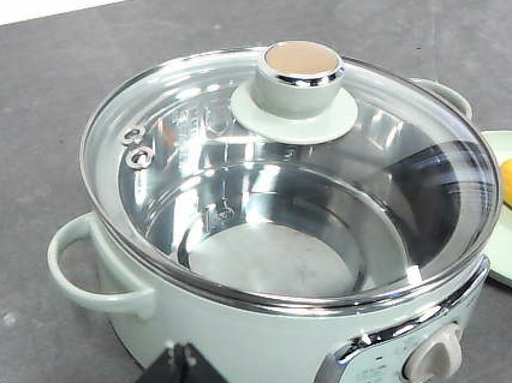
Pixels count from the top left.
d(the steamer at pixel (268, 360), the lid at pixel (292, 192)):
16.8 cm
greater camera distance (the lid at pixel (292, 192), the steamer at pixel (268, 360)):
the lid
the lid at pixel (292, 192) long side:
22.7 cm
